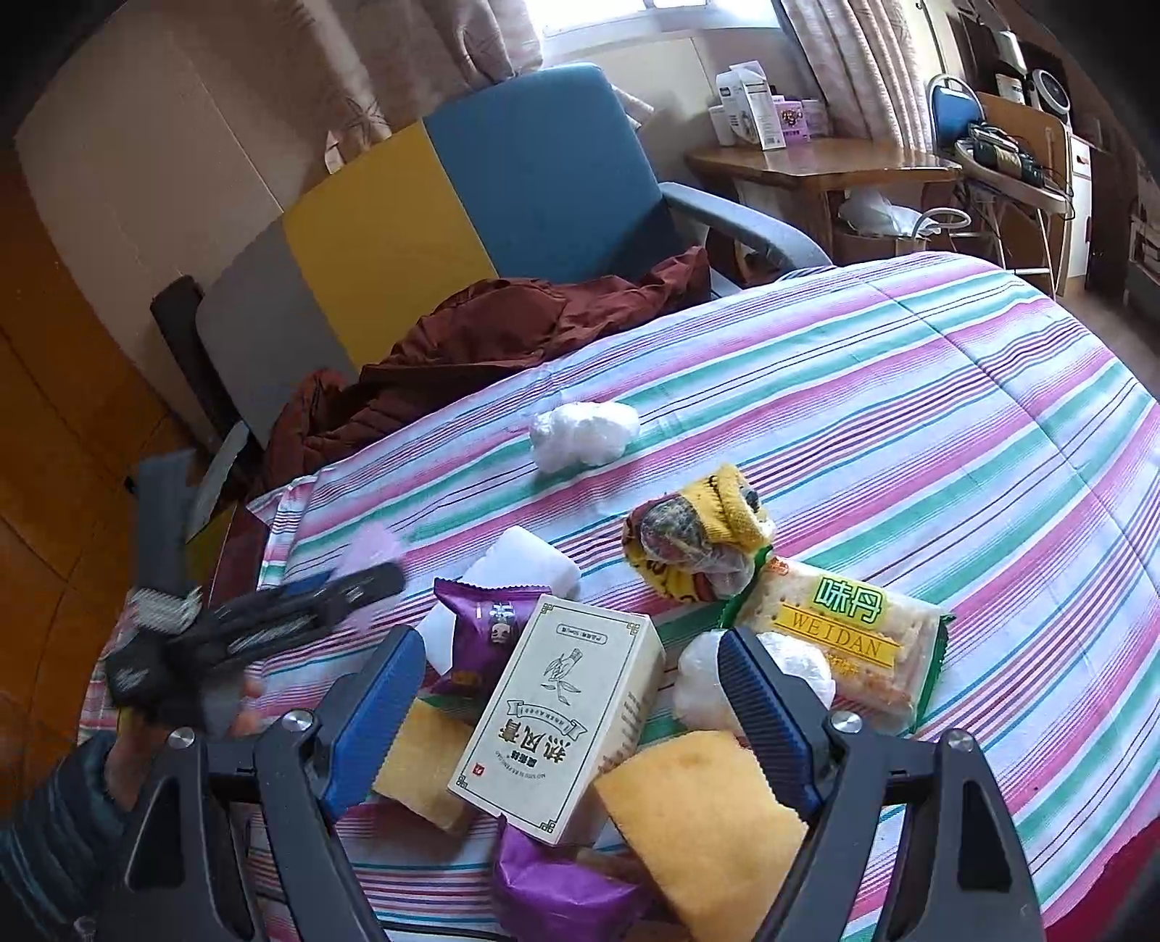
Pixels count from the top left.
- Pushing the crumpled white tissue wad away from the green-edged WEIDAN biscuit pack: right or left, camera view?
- left
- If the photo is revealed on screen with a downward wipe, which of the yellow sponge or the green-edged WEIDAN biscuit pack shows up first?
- the green-edged WEIDAN biscuit pack
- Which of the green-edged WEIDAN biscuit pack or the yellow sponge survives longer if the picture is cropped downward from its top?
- the yellow sponge
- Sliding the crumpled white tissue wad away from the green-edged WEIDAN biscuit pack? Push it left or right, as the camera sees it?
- left
